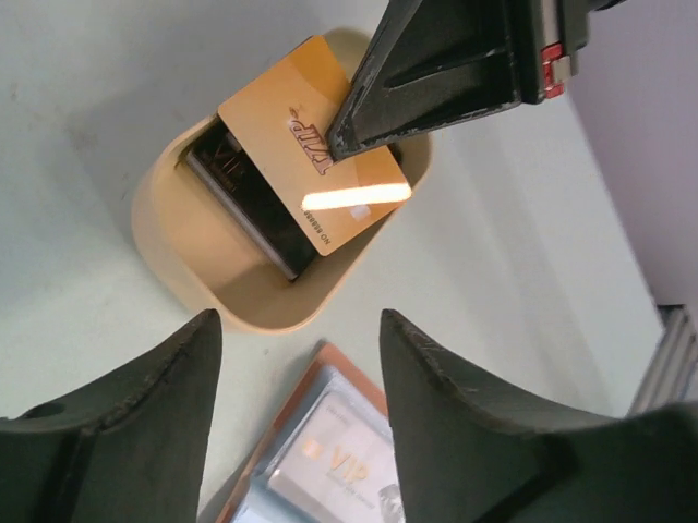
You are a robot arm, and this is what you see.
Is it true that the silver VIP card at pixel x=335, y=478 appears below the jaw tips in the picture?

Yes.

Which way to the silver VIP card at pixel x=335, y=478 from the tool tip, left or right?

Right, no doubt.

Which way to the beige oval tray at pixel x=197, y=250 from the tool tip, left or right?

Left, no doubt.

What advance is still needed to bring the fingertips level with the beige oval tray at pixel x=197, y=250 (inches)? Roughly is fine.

Estimated 3 in.

